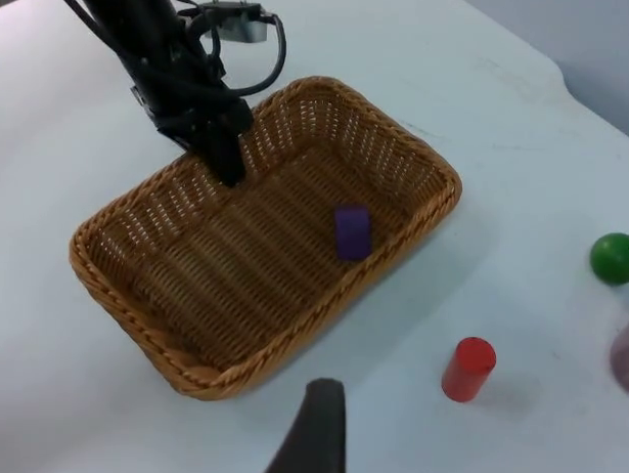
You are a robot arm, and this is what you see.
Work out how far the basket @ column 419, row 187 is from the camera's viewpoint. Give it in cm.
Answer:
Around 56.4 centimeters.
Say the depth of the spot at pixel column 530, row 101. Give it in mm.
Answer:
Around 683 millimeters.
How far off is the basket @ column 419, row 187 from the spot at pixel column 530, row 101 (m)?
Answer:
Around 0.208 meters.
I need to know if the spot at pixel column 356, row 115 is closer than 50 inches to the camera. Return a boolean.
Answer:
True
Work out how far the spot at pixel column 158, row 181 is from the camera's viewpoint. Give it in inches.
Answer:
Around 20.9 inches.
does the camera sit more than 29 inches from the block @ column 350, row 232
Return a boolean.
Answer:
False
